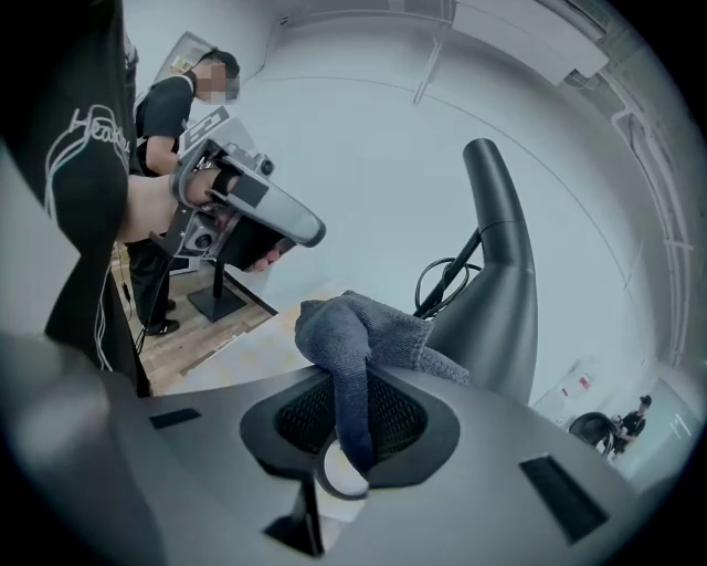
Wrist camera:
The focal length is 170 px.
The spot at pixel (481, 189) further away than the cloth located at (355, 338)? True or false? True
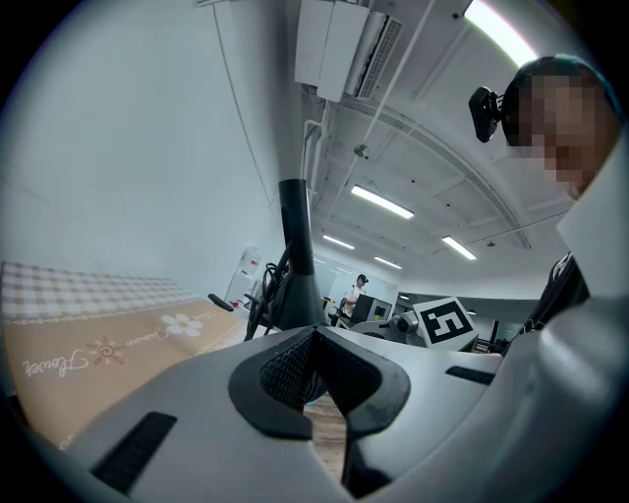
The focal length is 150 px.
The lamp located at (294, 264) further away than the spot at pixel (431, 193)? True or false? False
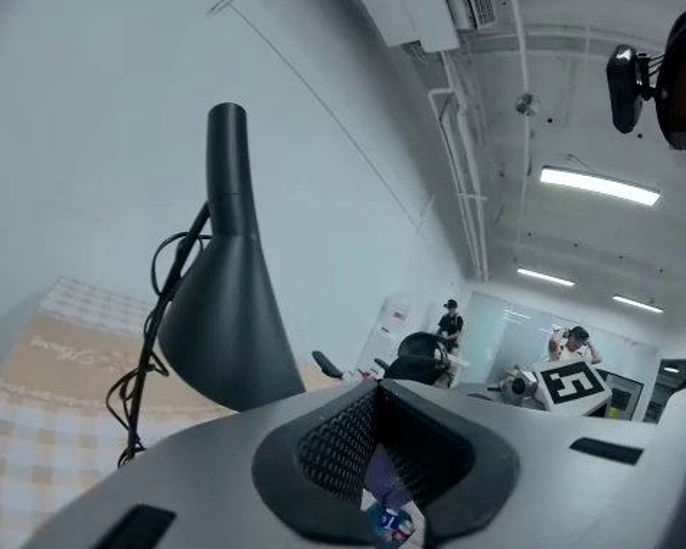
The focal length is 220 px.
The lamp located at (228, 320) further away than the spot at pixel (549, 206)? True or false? False
